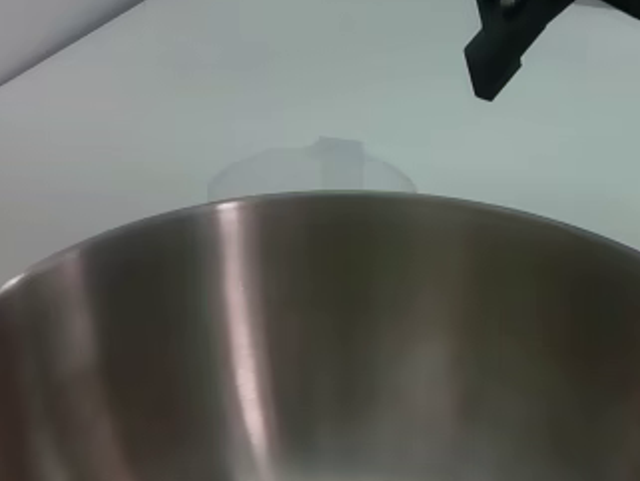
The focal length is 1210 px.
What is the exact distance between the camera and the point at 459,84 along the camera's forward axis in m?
0.683

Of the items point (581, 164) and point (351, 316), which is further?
point (581, 164)

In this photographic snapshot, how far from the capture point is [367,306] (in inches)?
15.33

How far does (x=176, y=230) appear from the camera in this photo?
1.206 ft

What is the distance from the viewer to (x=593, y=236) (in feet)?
1.196

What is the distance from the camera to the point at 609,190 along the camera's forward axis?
573 millimetres

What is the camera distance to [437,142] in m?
0.617

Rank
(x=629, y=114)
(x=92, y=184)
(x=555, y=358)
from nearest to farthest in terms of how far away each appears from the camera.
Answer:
(x=555, y=358) < (x=92, y=184) < (x=629, y=114)

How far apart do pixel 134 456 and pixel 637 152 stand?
347 millimetres

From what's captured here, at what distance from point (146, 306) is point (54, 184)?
225 mm

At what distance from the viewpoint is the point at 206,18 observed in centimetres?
76.9

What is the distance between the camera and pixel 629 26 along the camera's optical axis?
768 mm

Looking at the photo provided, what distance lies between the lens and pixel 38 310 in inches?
13.31

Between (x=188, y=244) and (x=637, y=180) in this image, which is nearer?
(x=188, y=244)

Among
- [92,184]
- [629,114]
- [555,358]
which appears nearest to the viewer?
[555,358]

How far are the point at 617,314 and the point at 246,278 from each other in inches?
4.47

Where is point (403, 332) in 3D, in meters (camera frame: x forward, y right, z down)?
(0.389, 0.027, 0.029)

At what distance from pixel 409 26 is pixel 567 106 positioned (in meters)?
0.143

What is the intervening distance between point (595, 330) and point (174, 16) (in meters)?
0.476

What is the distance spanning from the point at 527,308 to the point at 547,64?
36.6 centimetres

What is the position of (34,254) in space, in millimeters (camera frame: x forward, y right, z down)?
(516, -120, 6)

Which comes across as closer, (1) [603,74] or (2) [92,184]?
(2) [92,184]

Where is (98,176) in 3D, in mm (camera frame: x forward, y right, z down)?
(578, -105, -30)
